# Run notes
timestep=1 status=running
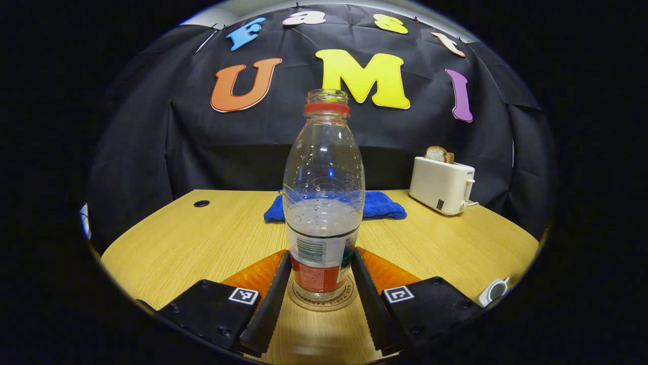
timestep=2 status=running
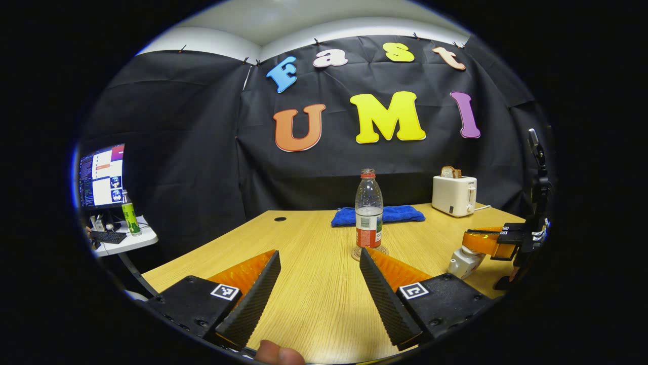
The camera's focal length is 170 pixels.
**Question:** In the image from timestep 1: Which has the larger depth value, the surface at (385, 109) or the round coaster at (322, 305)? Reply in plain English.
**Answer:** Checking the surface at (385, 109) against the round coaster at (322, 305), the farther from the camera turns out to be the surface at (385, 109).

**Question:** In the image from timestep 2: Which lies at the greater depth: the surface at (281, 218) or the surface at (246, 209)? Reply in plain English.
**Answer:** Seen from the camera, of the surface at (281, 218) and the surface at (246, 209) the further one is the surface at (246, 209).

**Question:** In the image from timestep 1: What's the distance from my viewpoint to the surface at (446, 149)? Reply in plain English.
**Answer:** Looking through the camera, the surface at (446, 149) is about 0.572 m away.

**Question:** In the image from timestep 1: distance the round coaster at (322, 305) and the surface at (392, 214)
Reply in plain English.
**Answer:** The round coaster at (322, 305) and the surface at (392, 214) are 0.271 m apart.

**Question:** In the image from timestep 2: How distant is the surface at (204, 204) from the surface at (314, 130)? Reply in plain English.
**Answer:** Between the surface at (314, 130) and the surface at (204, 204), the distance is 0.686 m.

